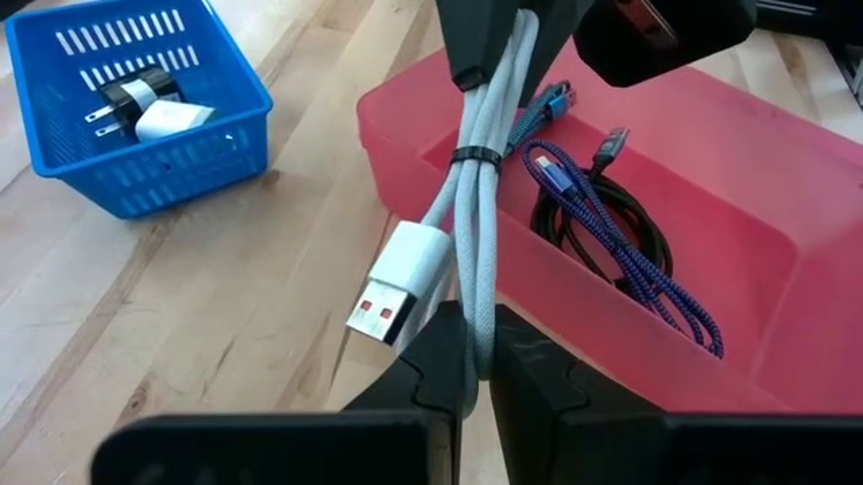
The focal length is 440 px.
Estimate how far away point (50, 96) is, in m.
0.255
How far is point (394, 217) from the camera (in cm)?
27.3
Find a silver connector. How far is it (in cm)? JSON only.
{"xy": [384, 303], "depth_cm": 10.3}
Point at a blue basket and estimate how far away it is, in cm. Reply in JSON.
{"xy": [78, 45], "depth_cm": 28.7}
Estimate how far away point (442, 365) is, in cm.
7.1
